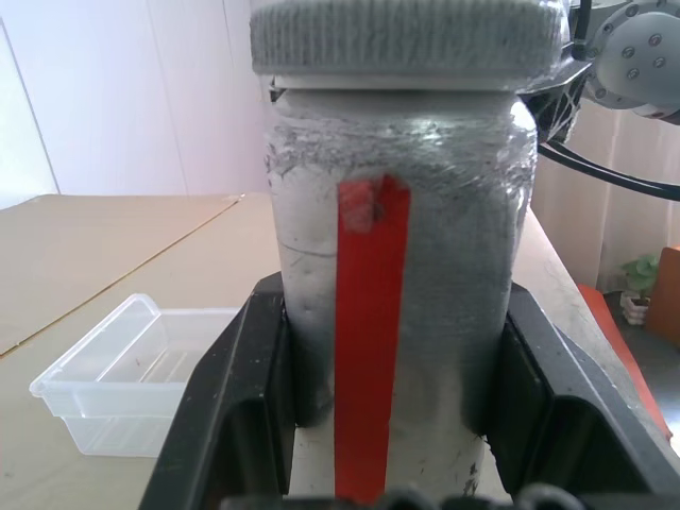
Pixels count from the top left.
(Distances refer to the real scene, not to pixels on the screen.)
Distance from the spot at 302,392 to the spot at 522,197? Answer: approximately 0.050 m
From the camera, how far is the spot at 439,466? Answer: approximately 0.077 m
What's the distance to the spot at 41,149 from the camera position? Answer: approximately 0.827 m
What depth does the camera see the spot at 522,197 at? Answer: approximately 0.062 m
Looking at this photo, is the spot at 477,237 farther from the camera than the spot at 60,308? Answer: no
